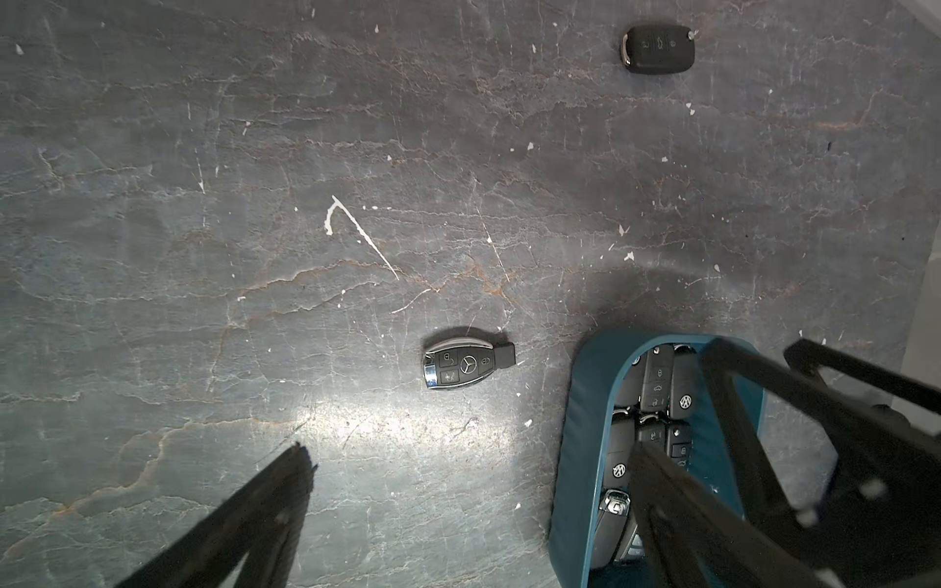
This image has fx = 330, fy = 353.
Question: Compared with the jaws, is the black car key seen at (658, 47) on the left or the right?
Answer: right

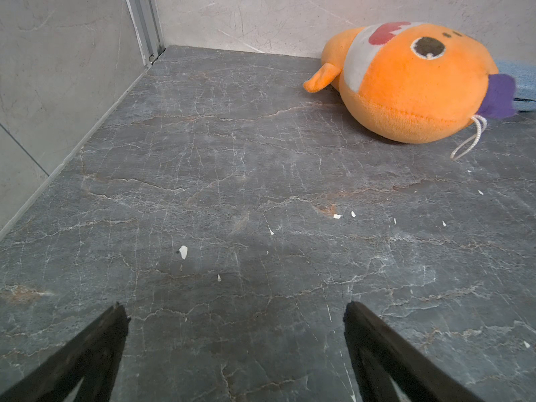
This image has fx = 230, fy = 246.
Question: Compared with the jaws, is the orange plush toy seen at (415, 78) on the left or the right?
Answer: right

